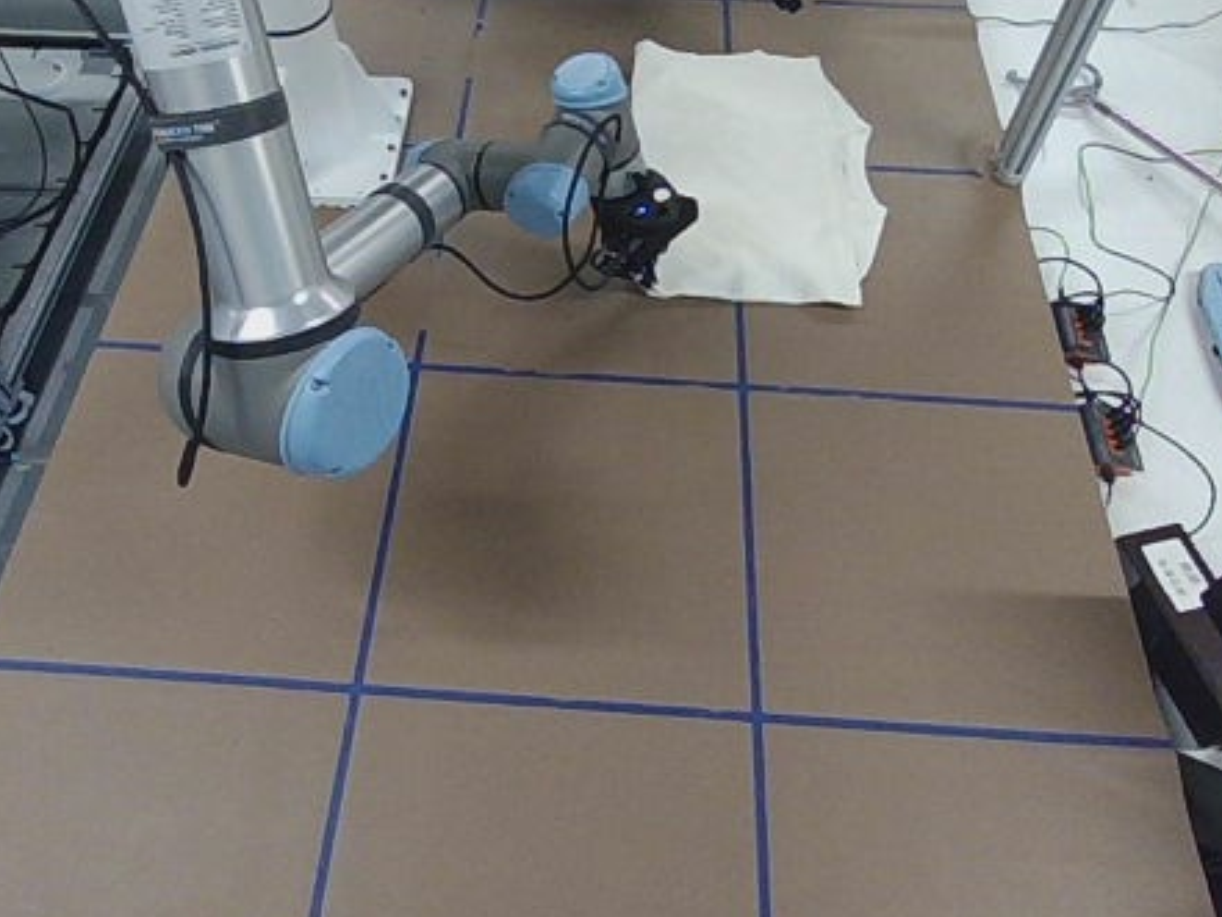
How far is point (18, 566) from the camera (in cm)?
110.3
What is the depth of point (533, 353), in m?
1.272
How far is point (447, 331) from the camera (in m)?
1.291
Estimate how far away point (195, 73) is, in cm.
64.8
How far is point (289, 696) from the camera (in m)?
1.023
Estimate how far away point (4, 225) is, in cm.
242.7
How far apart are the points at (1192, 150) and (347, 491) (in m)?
1.446
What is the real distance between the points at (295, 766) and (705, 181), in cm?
91.7
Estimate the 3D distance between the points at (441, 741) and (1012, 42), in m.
1.564
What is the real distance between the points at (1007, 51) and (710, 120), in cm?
66.9
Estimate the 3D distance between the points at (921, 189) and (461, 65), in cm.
71.7
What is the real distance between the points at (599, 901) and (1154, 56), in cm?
170.0
